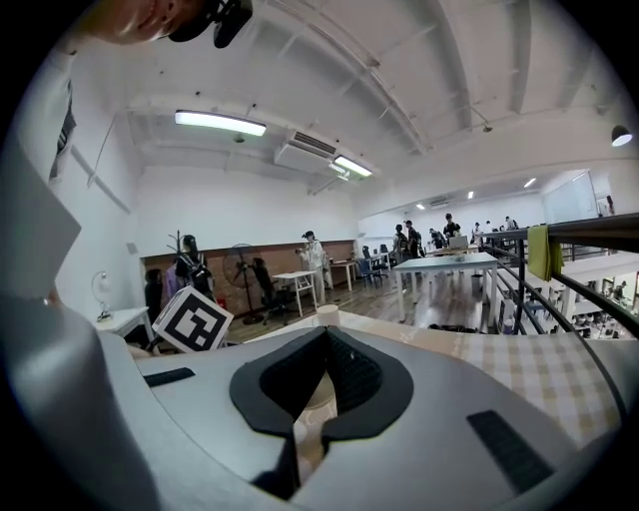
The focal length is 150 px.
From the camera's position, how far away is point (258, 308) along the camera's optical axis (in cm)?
281.4

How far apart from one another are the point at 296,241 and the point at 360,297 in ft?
6.47

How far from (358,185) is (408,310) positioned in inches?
162.34

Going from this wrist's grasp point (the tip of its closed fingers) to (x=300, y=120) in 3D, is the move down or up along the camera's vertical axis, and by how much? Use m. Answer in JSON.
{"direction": "up", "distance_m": 2.374}

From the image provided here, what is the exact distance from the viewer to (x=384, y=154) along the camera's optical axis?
330.0 centimetres

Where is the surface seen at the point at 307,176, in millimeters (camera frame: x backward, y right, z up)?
(-3670, -493, 2063)

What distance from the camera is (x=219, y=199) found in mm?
2457

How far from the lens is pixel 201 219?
2.25 m

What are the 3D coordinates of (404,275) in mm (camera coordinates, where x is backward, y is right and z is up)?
(-4166, 2348, -630)

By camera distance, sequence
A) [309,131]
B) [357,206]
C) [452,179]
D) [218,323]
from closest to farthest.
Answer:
[218,323] → [309,131] → [452,179] → [357,206]

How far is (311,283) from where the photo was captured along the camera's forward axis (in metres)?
2.81

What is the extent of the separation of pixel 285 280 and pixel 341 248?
90.34 inches

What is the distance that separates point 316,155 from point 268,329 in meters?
2.98

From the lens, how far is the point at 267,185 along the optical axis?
310.9cm

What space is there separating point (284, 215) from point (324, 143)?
1.79 m

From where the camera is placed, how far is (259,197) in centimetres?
298.5

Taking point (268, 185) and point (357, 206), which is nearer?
point (268, 185)

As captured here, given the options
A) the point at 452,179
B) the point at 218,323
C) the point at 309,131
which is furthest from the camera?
the point at 452,179

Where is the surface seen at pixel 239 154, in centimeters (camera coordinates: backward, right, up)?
(-230.8, -163.9, 190.5)

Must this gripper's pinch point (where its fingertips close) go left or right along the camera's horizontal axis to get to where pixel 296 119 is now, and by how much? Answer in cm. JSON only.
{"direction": "left", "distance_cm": 50.1}

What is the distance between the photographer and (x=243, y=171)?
108.34 inches

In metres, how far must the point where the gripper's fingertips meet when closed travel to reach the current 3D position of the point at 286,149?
2.65

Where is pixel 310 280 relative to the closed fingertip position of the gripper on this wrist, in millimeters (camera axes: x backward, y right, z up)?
(-2786, -300, -457)

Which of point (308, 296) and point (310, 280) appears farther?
point (308, 296)

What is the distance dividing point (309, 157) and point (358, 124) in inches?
48.38

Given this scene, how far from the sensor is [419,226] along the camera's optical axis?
5.70m

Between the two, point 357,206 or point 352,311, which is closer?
point 352,311
